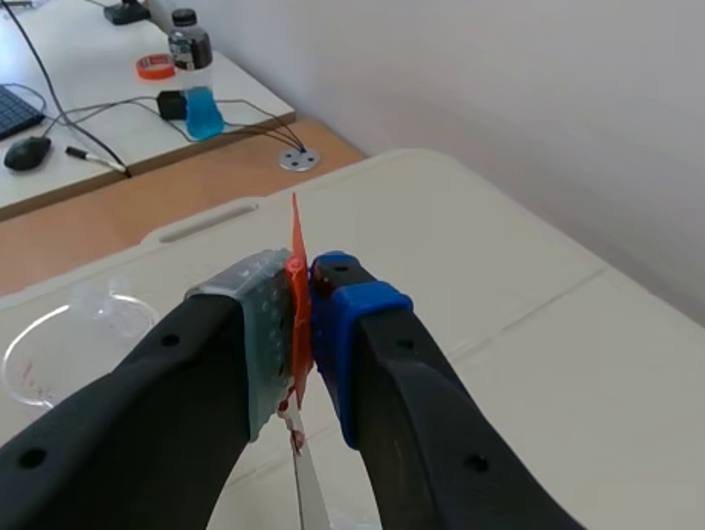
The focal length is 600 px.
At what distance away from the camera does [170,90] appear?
1.140m

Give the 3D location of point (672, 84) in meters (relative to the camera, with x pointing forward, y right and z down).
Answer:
(0.561, 0.306, -0.173)

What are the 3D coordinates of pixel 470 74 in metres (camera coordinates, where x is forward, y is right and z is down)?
(0.778, 0.155, -0.250)

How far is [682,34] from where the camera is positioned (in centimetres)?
53.3

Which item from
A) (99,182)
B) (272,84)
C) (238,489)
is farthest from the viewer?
(272,84)

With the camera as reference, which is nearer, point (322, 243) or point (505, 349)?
point (505, 349)

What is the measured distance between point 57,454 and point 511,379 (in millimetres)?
415

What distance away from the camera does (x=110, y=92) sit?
124.9 cm

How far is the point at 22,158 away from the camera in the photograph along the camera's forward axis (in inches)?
40.81

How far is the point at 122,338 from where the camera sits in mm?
410

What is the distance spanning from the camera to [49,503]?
5.9 centimetres

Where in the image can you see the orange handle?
(296,248)

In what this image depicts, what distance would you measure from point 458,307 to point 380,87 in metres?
0.557

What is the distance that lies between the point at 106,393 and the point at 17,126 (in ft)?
4.099

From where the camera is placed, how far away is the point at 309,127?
114.3 cm

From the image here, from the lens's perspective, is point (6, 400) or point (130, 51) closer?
point (6, 400)

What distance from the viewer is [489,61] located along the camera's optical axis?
2.439ft

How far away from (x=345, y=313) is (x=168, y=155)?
104.4 cm
